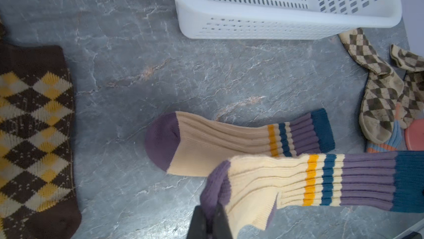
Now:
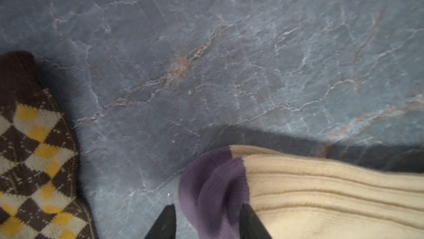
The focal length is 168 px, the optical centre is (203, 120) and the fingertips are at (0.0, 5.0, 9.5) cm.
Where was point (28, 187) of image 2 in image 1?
[26, 133]
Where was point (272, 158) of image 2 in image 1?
[196, 118]
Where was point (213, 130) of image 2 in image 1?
[164, 105]
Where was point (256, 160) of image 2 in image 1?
[189, 118]
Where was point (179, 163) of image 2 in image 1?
[143, 122]
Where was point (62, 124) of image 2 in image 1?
[70, 91]
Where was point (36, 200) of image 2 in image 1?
[32, 142]
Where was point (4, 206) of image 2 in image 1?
out of view
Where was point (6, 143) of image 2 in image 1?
[20, 98]
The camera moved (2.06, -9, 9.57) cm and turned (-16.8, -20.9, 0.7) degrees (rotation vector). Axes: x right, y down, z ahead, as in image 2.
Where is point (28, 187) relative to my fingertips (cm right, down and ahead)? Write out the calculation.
In image 1: (26, 133)
Lens distortion: small
Corrected for the turn = (26, 133) rotated by (16.8, 20.9, -0.7) degrees = (121, 87)
Parallax in y = 87 − 187 = -100 px
Pixels from centre = 87 − 120 = -33 px
Depth = (focal length × move down − pixels from centre × move ahead) / parallax = (168 × (-9) − (-33) × 9.57) / (-100) = (-1512 − (-315.81)) / (-100) = -1196.19 / (-100) = 12.0 cm
Right of the camera ≈ -12.6 cm
Down from the camera ≈ 4.5 cm
Offset = (right, down, depth) − fingertips = (-12.6, 4.5, 12.0) − (0.0, 5.0, 9.5) = (-12.6, -0.5, 2.5) cm
Between the fingers? no
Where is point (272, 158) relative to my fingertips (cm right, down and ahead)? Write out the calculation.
In image 1: (196, 118)
Lens distortion: small
Corrected for the turn = (196, 118) rotated by (16.8, 20.9, -0.7) degrees = (261, 65)
Parallax in y = 65 − 158 = -93 px
Pixels from centre = 65 − 120 = -55 px
Depth = (focal length × move down − pixels from centre × move ahead) / parallax = (168 × (-9) − (-55) × 9.57) / (-93) = (-1512 − (-526.35)) / (-93) = -985.65 / (-93) = 10.6 cm
Right of the camera = (x − centre x) × depth / focal length = (272 − 203) × 10.6 / 168 = 4.4 cm
Down from the camera = (y − centre y) × depth / focal length = (158 − 120) × 10.6 / 168 = 2.4 cm
Offset = (right, down, depth) − fingertips = (4.4, 2.4, 10.6) − (0.0, 5.0, 9.5) = (4.4, -2.6, 1.1) cm
Between the fingers? no
